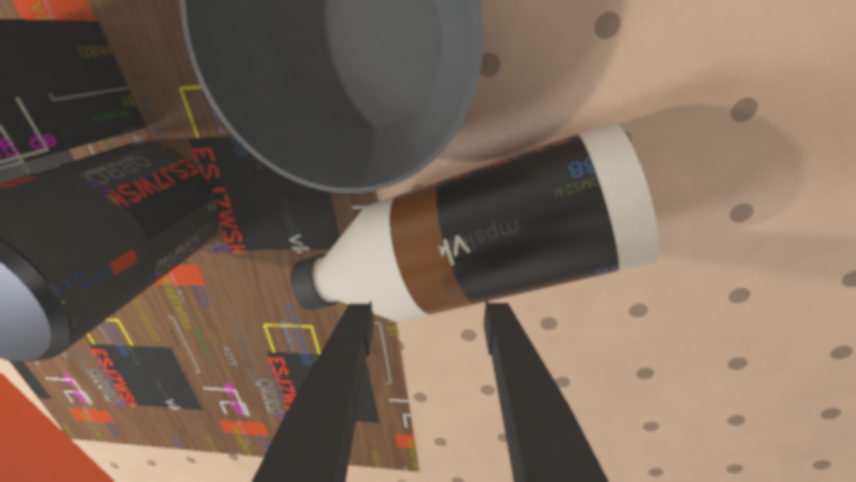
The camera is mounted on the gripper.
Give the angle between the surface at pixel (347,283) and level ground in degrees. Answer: 33
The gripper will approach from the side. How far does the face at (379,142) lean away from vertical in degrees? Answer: 38
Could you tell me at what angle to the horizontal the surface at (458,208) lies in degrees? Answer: 52
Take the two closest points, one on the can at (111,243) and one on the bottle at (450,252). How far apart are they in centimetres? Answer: 6.3
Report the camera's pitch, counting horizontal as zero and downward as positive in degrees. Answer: 61
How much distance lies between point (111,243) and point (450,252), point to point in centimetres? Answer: 15.3
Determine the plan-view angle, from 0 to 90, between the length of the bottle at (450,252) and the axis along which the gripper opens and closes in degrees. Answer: 22
